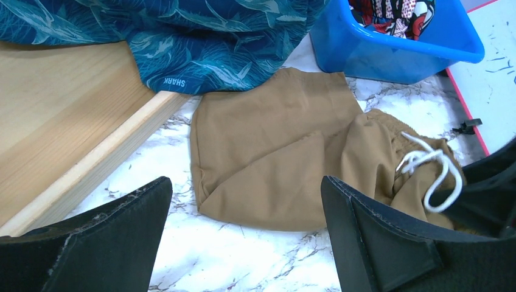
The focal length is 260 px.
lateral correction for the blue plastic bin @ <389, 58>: right
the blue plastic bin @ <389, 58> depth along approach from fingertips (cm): 32.1
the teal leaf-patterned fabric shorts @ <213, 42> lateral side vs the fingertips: left
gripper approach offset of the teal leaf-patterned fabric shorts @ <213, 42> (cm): 25.3
